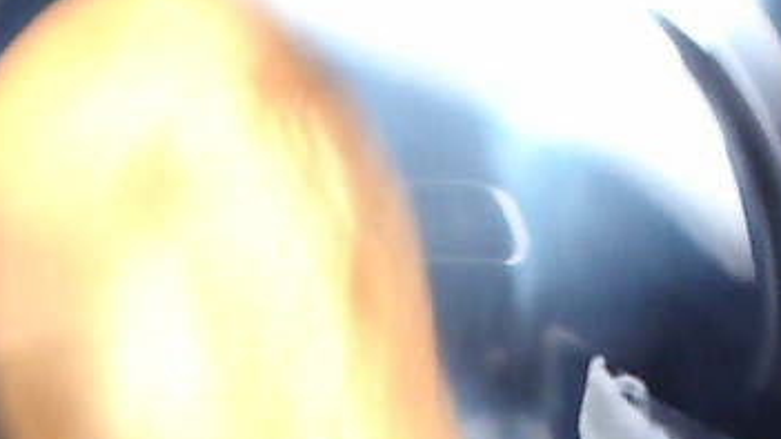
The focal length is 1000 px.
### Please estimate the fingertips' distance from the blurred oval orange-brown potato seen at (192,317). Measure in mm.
22 mm

